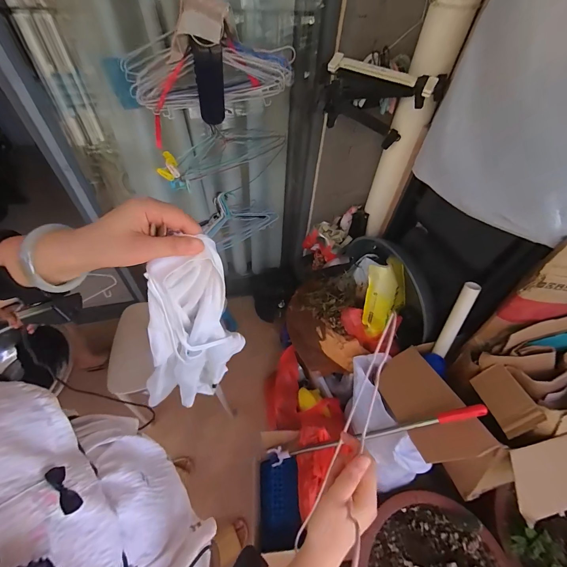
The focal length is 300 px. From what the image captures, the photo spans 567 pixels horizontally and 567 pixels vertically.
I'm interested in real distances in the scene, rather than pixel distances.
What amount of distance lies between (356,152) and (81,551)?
3.677 feet

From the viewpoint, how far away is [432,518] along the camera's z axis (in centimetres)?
80.9

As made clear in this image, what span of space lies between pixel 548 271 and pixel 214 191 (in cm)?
97.0

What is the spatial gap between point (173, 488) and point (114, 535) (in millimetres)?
168

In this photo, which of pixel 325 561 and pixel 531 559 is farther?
pixel 531 559

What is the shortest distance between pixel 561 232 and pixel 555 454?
541 millimetres

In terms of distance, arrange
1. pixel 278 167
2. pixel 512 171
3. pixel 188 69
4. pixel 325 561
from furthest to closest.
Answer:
pixel 278 167 → pixel 188 69 → pixel 512 171 → pixel 325 561

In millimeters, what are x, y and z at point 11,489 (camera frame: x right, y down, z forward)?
(-201, 152, 218)

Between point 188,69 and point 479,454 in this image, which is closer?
point 479,454

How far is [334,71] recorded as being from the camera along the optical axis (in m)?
0.754

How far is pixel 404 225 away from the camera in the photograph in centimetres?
101.8

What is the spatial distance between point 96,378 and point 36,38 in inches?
78.01

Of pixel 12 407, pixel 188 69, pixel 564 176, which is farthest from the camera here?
pixel 188 69

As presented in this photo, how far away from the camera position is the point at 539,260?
634 millimetres

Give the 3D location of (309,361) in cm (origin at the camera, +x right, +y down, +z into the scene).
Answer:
(9.6, 28.6, 108.0)

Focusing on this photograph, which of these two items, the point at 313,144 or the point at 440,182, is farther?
the point at 313,144

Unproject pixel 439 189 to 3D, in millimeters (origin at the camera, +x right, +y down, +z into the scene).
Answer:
(419, -252, 790)

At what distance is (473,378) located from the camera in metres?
0.788

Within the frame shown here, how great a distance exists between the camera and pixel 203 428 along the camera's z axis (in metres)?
1.256

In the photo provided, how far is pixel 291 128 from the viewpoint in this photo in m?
1.104

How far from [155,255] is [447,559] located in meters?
1.011

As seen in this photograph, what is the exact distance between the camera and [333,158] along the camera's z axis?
1068mm

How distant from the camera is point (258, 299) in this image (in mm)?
1567
